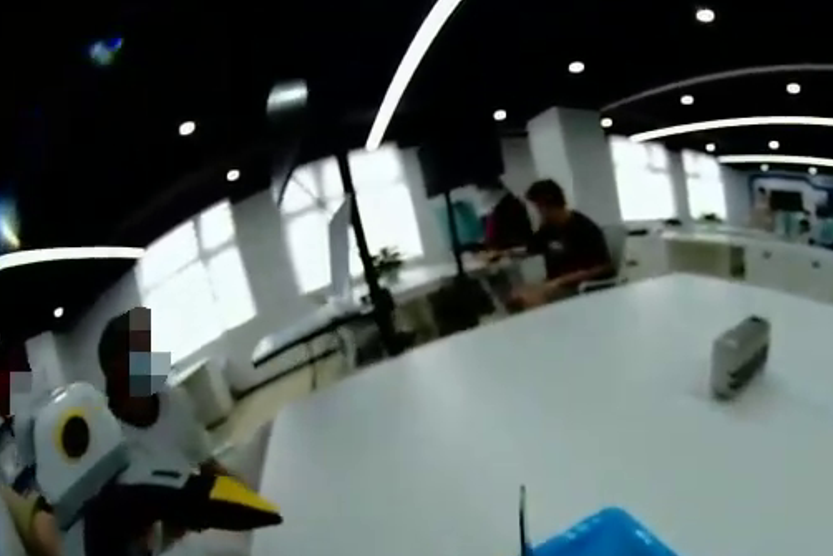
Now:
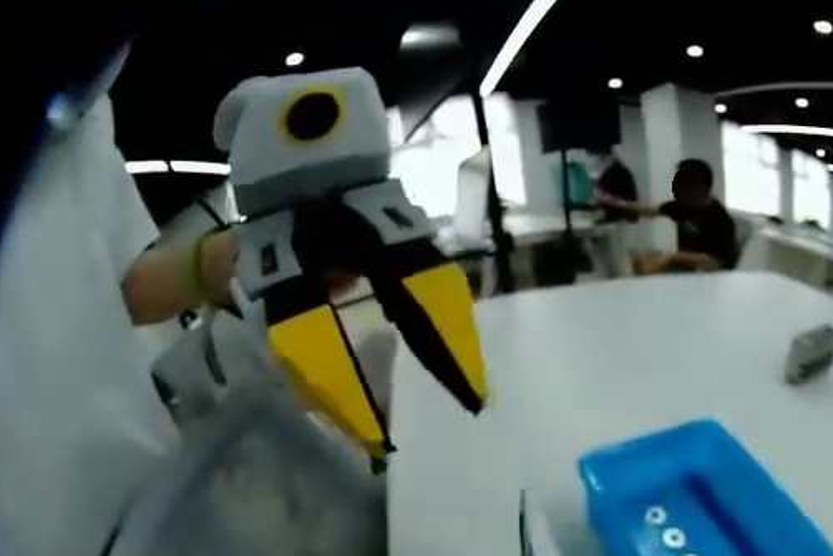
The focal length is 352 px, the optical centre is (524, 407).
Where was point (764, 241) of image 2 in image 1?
[663, 244]
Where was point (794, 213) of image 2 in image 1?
[690, 211]
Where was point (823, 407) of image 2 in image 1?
[769, 417]
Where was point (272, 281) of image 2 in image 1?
moved
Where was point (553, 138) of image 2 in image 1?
[436, 182]
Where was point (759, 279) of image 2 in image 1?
[661, 284]
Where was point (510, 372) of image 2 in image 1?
[374, 461]
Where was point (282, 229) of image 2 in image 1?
moved
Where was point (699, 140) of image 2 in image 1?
[588, 158]
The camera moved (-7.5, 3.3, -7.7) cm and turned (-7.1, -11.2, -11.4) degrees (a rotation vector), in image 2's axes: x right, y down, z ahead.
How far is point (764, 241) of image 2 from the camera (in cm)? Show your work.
Same point in image 1: (663, 244)
Lens distortion: too large to triangulate
Estimated depth ≈ 220.9 cm
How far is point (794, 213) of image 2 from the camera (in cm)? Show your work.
Same point in image 1: (690, 211)
Lens distortion: too large to triangulate
Estimated depth ≈ 369.1 cm
